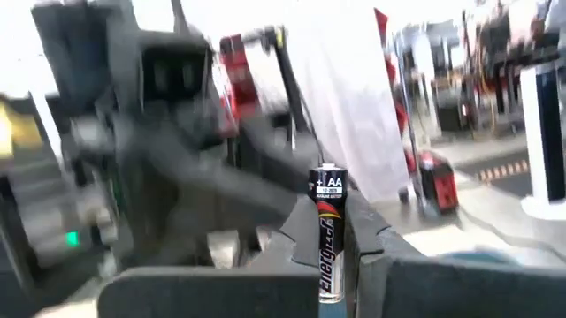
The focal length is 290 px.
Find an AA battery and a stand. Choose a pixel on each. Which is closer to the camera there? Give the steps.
AA battery: at (329, 176), depth ≈ 10.1 cm
Stand: at (545, 204), depth ≈ 186.1 cm
Compare the depths: 10.1 < 186.1
Answer: AA battery
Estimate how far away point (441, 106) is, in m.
4.214
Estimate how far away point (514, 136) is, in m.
3.522
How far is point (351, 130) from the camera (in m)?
1.904
